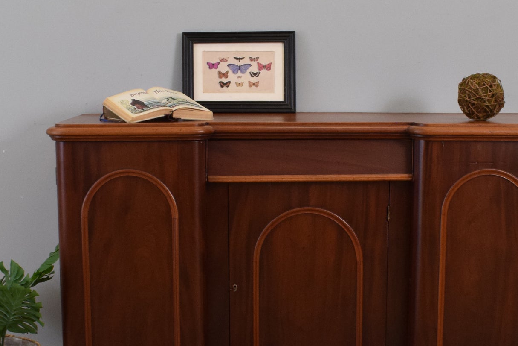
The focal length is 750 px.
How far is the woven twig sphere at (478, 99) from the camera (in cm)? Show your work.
Edge pixels: (481, 72), (481, 120)
Real size ≈ 14.2 cm
Size in pixels = 120 - 72 = 48 px
Distance = focal length * real size / size in pixels = 750 * 14.2 / 48 = 221.9 cm
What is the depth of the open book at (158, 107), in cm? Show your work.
Edge pixels: (103, 115), (211, 111)
Real size ≈ 31.8 cm
Size in pixels = sqrt((211 - 103)^2 + (115 - 111)^2) = 108 px
Distance = focal length * real size / size in pixels = 750 * 31.8 / 108 = 220.8 cm
